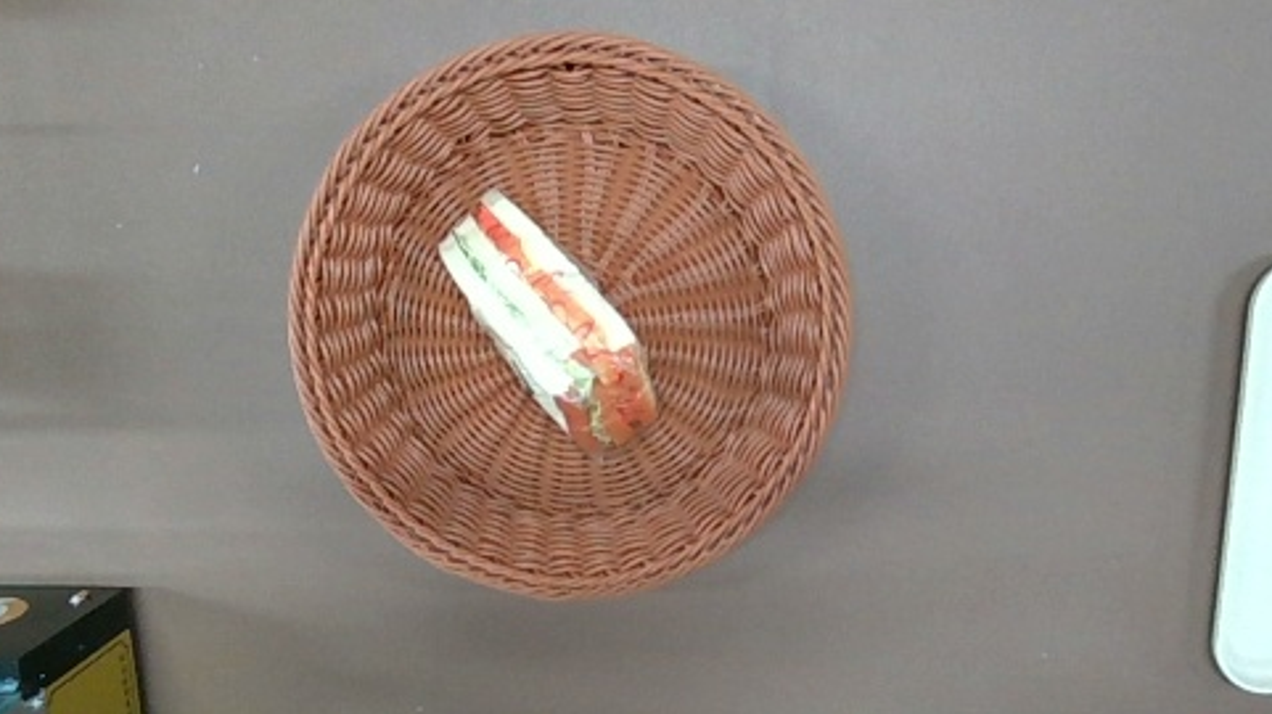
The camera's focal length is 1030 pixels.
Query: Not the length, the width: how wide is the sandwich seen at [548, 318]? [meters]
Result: I'd put it at 0.055 m.
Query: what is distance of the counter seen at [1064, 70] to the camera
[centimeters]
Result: Estimated at 55.3 cm.
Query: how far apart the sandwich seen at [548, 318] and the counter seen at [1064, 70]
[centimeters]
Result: I get 31.7 cm.
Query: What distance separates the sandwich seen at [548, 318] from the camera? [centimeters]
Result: The sandwich seen at [548, 318] sits about 48.4 cm away.
